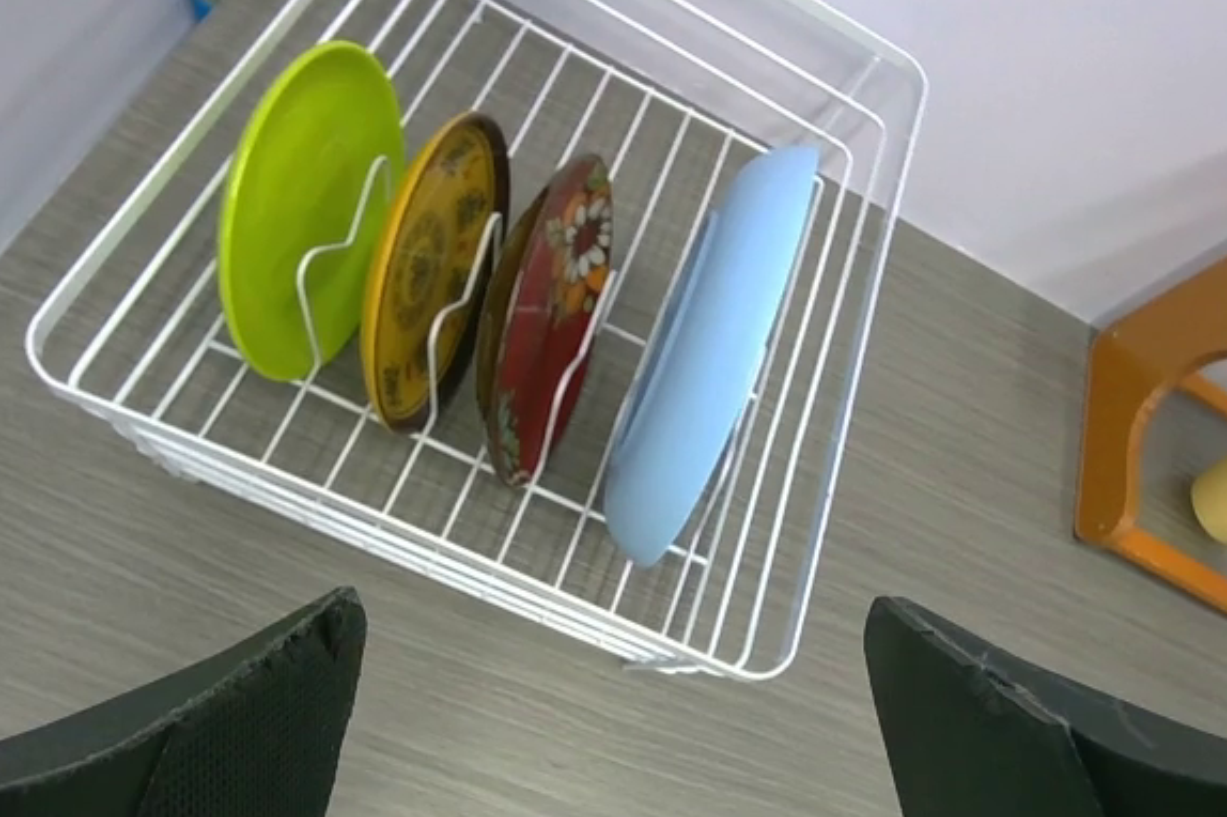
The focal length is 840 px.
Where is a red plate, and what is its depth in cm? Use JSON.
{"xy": [565, 204], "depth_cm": 36.2}
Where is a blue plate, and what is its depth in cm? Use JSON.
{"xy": [689, 396], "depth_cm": 29.4}
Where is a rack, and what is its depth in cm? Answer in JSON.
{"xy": [129, 341], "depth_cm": 40.2}
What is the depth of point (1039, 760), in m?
0.087
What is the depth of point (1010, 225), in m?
0.597
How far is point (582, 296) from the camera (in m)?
0.432
